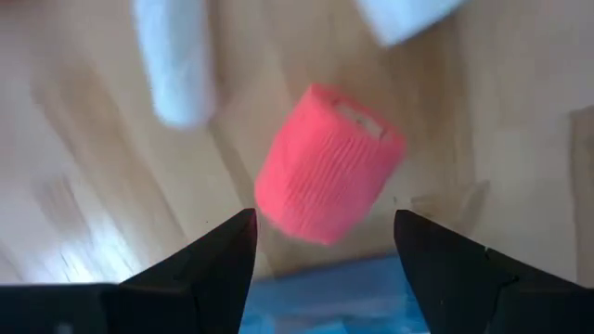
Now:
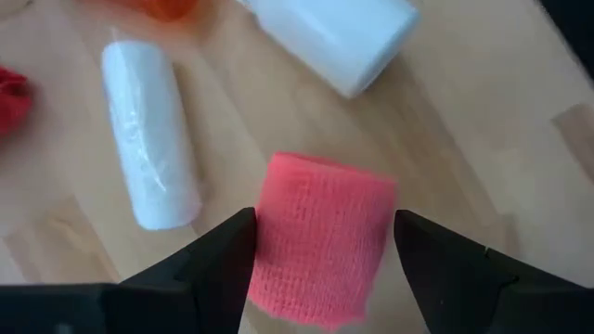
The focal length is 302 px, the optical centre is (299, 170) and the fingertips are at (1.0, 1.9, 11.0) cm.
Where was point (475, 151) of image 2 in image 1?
[482, 120]
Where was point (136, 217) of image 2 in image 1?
[156, 107]
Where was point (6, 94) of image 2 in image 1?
out of view
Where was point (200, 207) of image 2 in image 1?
[217, 111]
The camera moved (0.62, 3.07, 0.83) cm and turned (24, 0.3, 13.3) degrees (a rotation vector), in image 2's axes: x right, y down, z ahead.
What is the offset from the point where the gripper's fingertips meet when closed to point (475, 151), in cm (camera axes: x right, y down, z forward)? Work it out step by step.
Same point in image 1: (482, 120)
Lens distortion: small
Without the rotation = (482, 120) rotated by (-24, -0.3, -13.3) degrees = (477, 206)
Parallax in y = 206 - 151 = 55 px
Pixels from centre = 206 - 170 = 36 px
Depth = (focal length * move down - pixels from centre * move ahead) / parallax = (302 * 3.07 - 36 * 0.83) / 55 = (927.14 - 29.88) / 55 = 897.26 / 55 = 16.3 cm
Right of the camera = (x - centre x) * depth / focal length = (475 - 299) * 16.3 / 302 = 9.5 cm
Down from the camera = (y - centre y) * depth / focal length = (151 - 170) * 16.3 / 302 = -1.0 cm
Offset = (right, down, depth) - fingertips = (9.5, -1.0, 16.3) - (1.0, 1.9, 11.0) = (8.5, -2.9, 5.3) cm
Between the fingers? no
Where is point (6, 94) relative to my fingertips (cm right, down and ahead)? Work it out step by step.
Same point in image 1: out of view, so can't triangulate
Depth ~ 15.9 cm
Right of the camera ~ -15.6 cm
Down from the camera ~ -4.1 cm
Offset = (right, down, depth) - fingertips = (-15.6, -4.1, 15.9) - (1.0, 1.9, 11.0) = (-16.6, -6.0, 4.9) cm
Between the fingers? no
